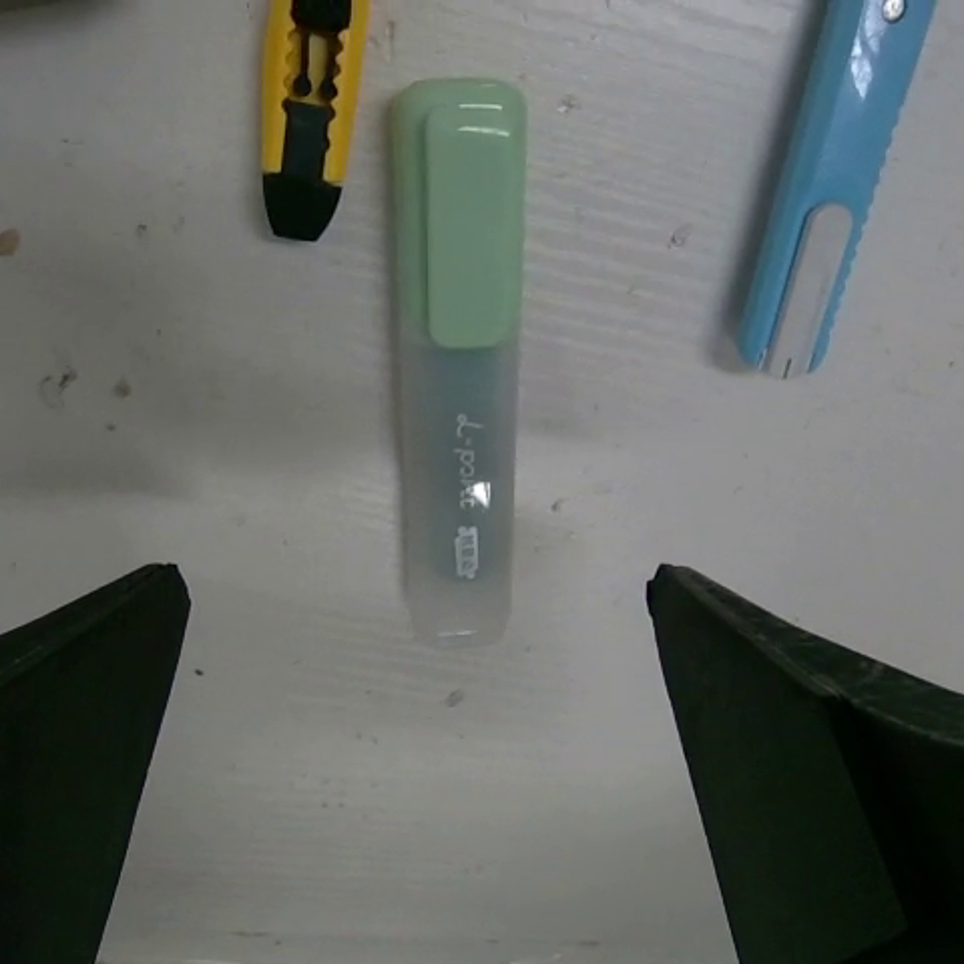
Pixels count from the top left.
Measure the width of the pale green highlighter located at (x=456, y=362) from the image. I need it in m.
around 0.024 meters
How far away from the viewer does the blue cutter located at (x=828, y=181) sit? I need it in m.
around 0.147 meters
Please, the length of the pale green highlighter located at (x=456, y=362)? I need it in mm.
around 121 millimeters
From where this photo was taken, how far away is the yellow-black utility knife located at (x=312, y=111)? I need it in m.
around 0.132 meters
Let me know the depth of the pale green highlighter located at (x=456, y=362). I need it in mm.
around 150 millimeters
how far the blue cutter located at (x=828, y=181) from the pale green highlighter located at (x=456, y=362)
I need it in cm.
around 7.8 centimeters
